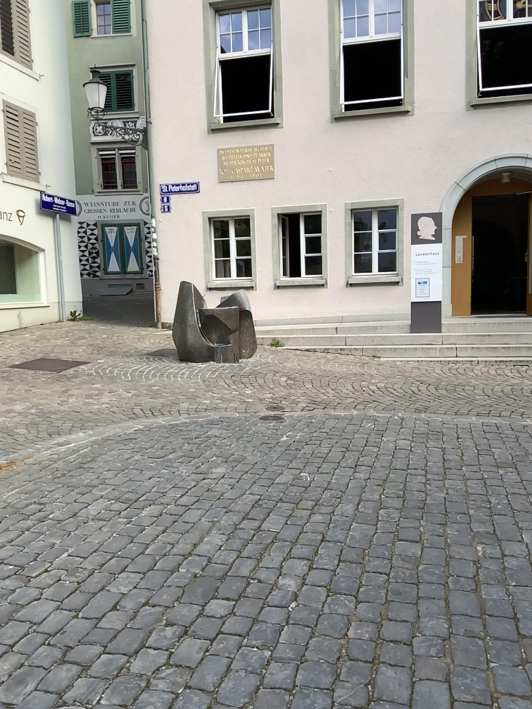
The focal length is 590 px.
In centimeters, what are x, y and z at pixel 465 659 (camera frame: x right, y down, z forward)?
(71, 109, 210)

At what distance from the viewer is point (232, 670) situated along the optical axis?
6.72ft

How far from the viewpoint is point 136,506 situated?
11.5ft

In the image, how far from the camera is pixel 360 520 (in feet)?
10.7

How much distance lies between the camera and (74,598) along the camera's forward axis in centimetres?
253

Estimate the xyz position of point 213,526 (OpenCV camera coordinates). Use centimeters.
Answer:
(-29, 95, 323)

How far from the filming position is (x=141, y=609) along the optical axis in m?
2.43

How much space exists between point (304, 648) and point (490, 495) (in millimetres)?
1896

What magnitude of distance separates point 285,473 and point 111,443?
1615 millimetres

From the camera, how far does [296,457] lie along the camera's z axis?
14.9 feet

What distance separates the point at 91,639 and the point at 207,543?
87 centimetres

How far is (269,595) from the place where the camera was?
2512 mm

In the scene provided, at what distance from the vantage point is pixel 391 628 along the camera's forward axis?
2.27 metres

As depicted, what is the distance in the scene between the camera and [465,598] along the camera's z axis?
2475 mm

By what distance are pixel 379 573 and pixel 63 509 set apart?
1.89m

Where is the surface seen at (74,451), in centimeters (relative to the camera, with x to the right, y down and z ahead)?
(-152, 78, 465)
